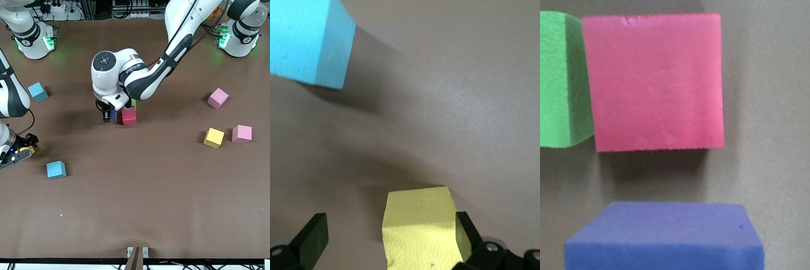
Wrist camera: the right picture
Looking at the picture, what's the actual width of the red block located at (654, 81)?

about 0.058m

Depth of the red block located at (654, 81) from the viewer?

about 0.151m

